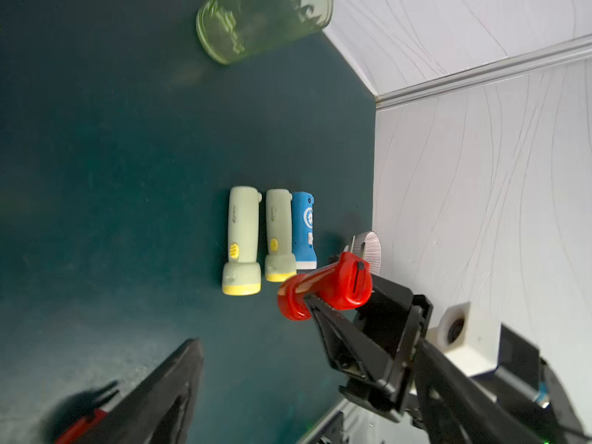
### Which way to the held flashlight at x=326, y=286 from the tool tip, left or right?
Right

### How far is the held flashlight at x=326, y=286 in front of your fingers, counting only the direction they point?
9.1 cm

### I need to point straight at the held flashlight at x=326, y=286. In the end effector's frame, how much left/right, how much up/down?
Right by 1.4 cm, down by 5.0 cm

